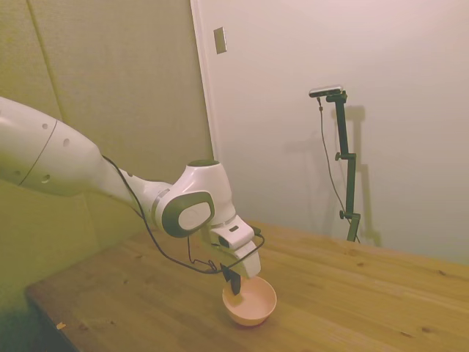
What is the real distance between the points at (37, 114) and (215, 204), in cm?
33.8
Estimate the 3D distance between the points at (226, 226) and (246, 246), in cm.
6.0
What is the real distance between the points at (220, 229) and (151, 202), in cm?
15.4
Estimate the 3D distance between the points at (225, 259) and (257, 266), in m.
0.086
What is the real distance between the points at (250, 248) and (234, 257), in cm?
4.6
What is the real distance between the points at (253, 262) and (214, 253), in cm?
12.9
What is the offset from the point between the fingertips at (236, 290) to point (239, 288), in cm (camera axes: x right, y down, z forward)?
0.7, -0.9, -0.8
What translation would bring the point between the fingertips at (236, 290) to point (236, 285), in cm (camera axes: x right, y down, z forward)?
0.0, -2.0, -1.9
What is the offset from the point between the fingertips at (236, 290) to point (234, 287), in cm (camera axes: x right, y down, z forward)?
-0.5, -1.8, -2.4
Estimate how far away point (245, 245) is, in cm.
60.1
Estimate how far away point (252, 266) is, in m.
0.601
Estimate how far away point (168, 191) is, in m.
0.565
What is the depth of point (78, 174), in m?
0.420
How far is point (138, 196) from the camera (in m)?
0.608
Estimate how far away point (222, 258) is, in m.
0.670
